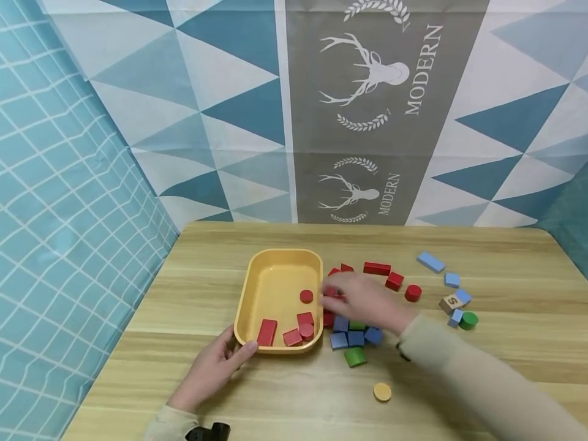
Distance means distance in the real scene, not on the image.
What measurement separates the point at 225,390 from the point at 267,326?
0.134 metres

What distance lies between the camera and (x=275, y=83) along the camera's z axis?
521 millimetres

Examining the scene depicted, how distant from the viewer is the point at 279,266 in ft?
2.145

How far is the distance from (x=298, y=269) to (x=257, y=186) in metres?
0.249

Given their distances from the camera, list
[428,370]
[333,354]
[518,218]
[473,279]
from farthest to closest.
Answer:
[518,218] > [473,279] > [333,354] > [428,370]

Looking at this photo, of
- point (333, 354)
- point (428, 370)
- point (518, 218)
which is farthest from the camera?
point (518, 218)

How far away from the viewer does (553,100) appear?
481 mm

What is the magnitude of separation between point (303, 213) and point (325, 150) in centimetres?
22.6

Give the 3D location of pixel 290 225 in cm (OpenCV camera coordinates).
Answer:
(-0.9, 1.7, 80.4)

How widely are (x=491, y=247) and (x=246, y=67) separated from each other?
28.56 inches

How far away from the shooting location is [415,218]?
0.740 metres

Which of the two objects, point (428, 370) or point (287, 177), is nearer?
point (428, 370)

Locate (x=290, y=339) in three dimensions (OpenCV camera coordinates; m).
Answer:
(-0.007, 0.251, 0.539)

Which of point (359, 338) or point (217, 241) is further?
point (217, 241)

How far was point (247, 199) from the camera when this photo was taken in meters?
0.747

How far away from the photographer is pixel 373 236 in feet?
2.461

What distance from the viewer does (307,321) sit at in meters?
0.574

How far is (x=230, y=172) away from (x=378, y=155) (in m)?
0.347

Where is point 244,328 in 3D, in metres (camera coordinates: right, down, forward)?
(-0.098, 0.237, 0.570)

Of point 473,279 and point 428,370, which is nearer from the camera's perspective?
point 428,370

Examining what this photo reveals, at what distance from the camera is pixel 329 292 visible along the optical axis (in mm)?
480

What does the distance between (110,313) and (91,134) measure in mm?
389

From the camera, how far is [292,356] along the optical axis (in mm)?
542
